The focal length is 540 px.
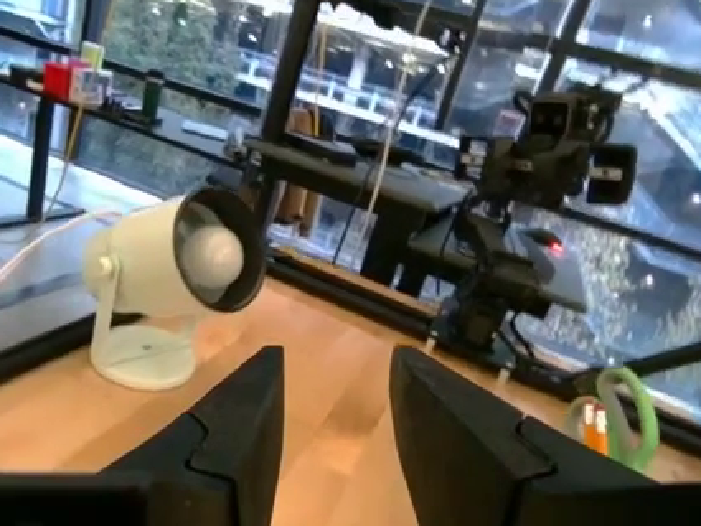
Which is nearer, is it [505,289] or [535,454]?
[535,454]

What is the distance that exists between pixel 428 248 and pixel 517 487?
1084mm

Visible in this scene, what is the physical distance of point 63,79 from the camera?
2.074 metres

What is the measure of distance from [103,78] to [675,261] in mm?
2862

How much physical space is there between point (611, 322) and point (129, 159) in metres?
2.917

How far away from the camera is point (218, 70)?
10.335ft

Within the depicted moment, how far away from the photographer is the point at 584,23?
2.779 m

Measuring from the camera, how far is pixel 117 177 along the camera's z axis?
3233 mm

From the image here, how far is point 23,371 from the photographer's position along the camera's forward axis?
0.430 m

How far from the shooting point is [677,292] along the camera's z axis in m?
2.915

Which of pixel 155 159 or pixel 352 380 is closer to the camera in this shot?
pixel 352 380

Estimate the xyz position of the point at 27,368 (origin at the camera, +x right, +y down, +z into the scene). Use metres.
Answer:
(-0.282, 0.092, 0.431)

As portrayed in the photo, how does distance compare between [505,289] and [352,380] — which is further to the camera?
[505,289]

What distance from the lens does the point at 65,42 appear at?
3.265 metres

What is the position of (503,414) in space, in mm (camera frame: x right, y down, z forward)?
(21, 21, 77)

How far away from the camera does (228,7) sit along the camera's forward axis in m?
3.074

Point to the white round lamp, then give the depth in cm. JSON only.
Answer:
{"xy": [167, 292], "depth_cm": 43.1}

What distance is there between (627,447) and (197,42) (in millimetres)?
3304
